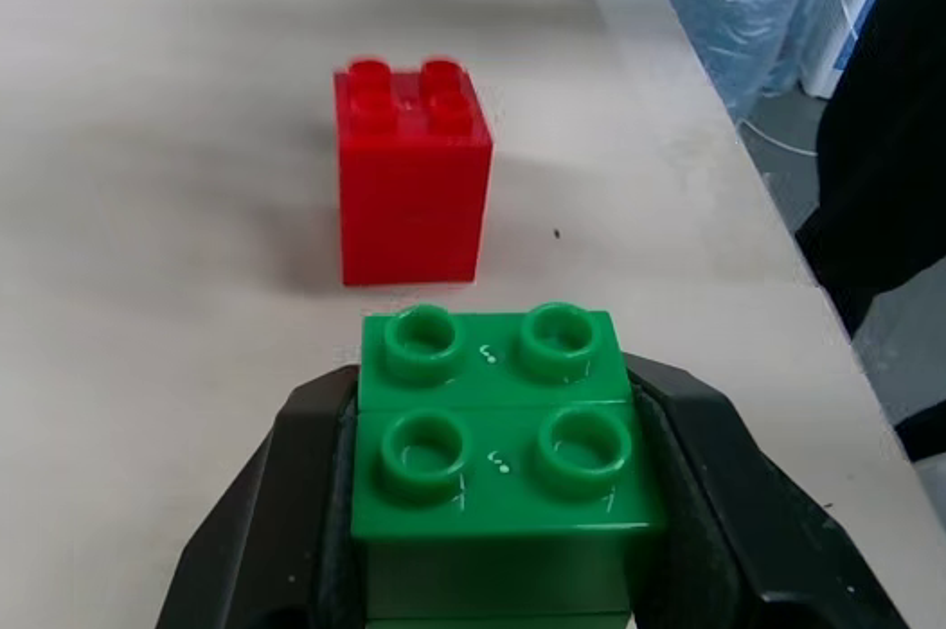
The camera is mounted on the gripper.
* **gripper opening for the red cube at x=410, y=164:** 3.0 cm.
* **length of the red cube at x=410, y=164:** 4.6 cm.
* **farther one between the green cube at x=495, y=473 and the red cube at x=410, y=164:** The red cube.
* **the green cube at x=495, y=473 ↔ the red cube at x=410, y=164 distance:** 8.1 cm.
